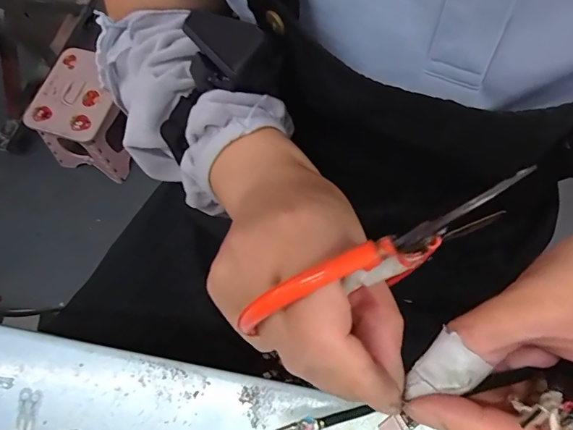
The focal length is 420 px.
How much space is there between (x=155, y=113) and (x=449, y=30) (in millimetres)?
167

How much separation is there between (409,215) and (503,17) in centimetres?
18.1

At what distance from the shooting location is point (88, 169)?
1.045 metres

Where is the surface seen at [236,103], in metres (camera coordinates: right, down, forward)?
(-0.027, -0.060, 0.224)

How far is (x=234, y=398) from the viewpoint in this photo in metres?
0.202

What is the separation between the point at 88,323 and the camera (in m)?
0.422

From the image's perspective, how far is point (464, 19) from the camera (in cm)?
19.7

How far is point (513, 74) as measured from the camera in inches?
7.77

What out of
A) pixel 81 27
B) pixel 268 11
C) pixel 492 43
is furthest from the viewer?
pixel 81 27

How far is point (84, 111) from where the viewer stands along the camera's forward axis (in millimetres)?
918

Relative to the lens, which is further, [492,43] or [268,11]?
[268,11]

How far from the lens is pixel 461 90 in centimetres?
21.4

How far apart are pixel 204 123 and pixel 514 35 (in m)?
0.154

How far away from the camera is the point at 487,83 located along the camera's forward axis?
20.5 centimetres

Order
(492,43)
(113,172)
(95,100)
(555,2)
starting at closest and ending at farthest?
(555,2), (492,43), (95,100), (113,172)

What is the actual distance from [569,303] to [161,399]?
0.178m

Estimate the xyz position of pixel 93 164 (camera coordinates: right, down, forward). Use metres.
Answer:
(-0.484, -0.126, 1.043)

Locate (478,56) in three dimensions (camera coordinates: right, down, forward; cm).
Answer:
(9.2, -7.6, 20.2)

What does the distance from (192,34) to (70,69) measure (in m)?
0.873

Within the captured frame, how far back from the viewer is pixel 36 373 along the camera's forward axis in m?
0.209

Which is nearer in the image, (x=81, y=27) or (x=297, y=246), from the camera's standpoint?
(x=297, y=246)

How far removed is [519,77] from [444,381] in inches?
5.66

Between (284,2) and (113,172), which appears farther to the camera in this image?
(113,172)
